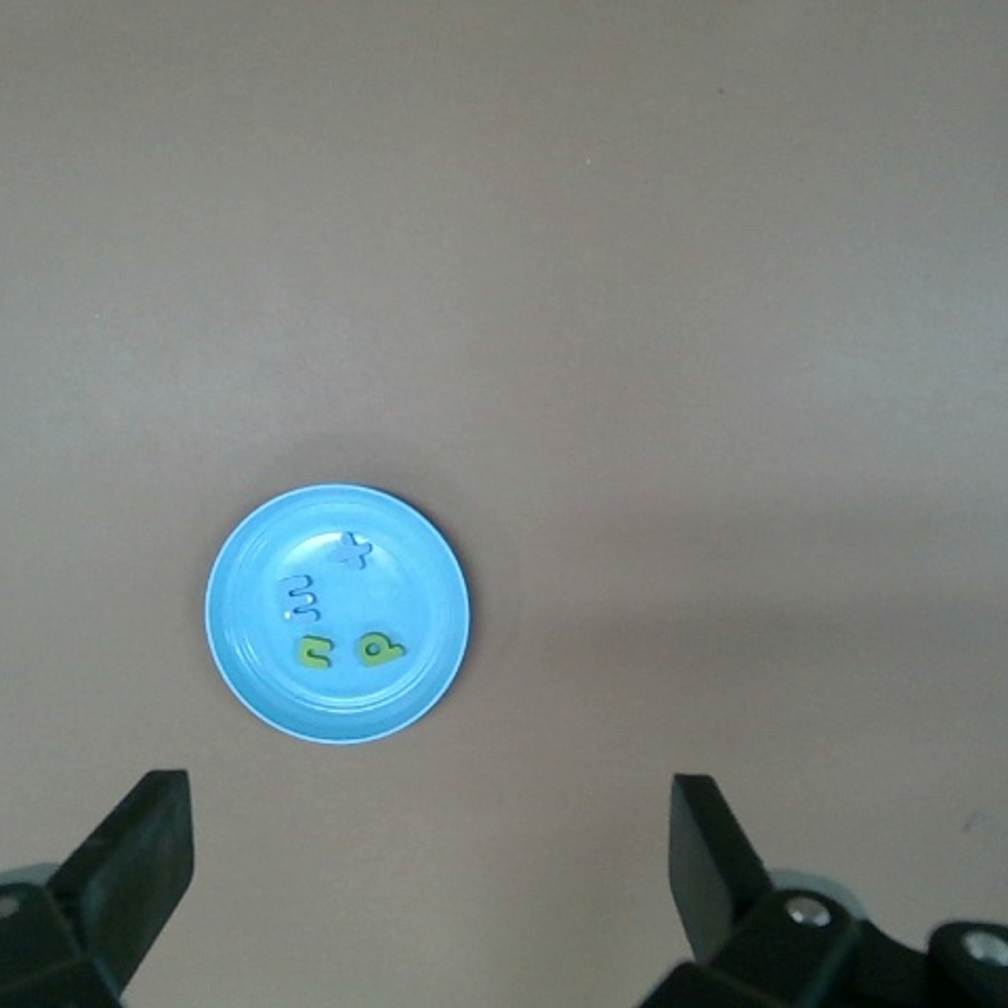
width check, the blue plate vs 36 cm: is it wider No.
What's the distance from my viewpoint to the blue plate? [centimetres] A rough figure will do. 63 cm.
